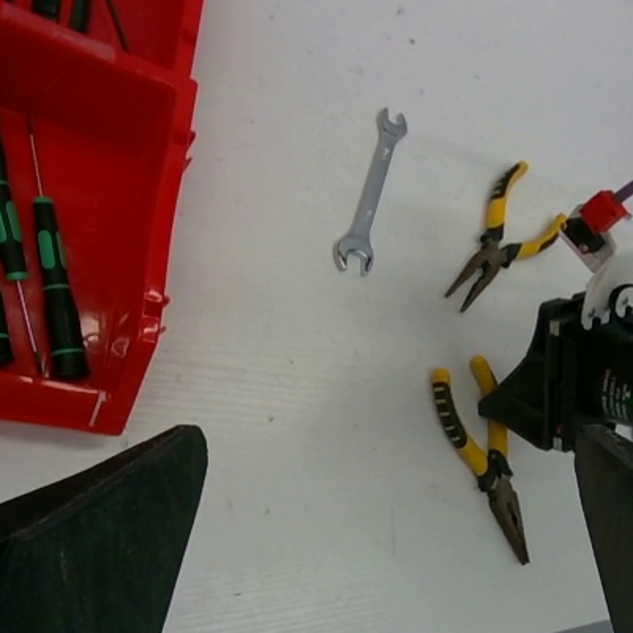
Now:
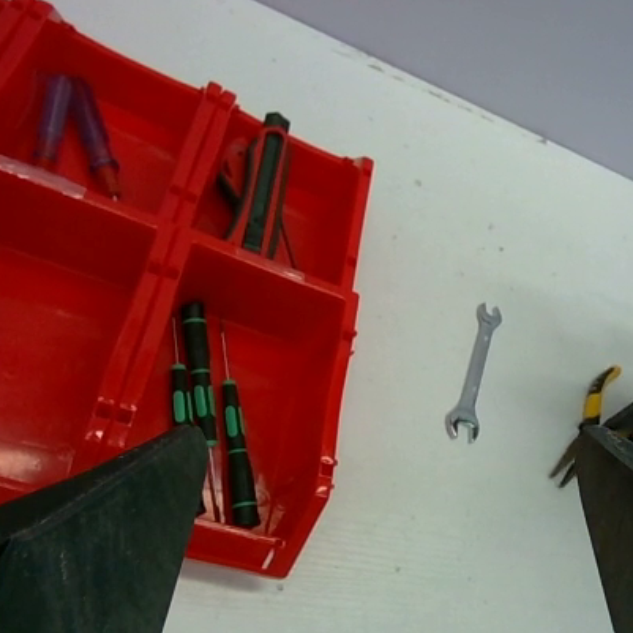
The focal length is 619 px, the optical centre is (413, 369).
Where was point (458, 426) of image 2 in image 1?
[348, 257]
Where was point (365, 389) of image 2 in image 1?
[231, 210]
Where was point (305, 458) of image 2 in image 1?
[131, 293]
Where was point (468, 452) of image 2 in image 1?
[359, 286]
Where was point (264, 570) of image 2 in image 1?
[91, 427]
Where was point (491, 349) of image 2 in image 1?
[392, 165]
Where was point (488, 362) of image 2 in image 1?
[388, 180]
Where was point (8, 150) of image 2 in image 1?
out of view
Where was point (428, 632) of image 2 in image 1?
[307, 483]
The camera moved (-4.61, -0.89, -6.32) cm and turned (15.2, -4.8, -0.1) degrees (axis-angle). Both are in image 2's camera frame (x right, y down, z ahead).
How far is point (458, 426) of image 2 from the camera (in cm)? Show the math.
In image 1: (348, 257)
Lens distortion: small
With the camera's turn undone = (348, 257) rotated by (-15.2, 4.8, 0.1) degrees = (401, 423)
Disparity in x = 401 - 458 = -57 px
Pixels from centre = 401 - 413 = -12 px
Depth = (focal length * move right - pixels from centre * move ahead) / disparity = (619 * (-4.61) - (-12) * (-6.32)) / (-57) = (-2853.59 - 75.84) / (-57) = -2929.43 / (-57) = 51.4 cm
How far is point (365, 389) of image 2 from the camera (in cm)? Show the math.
In image 1: (231, 210)
Lens distortion: small
With the camera's turn undone = (231, 210) rotated by (-15.2, 4.8, 0.1) degrees = (291, 379)
Disparity in x = 291 - 365 = -74 px
Pixels from centre = 291 - 413 = -122 px
Depth = (focal length * move right - pixels from centre * move ahead) / disparity = (619 * (-4.61) - (-122) * (-6.32)) / (-74) = (-2853.59 - 771.04) / (-74) = -3624.63 / (-74) = 49.0 cm
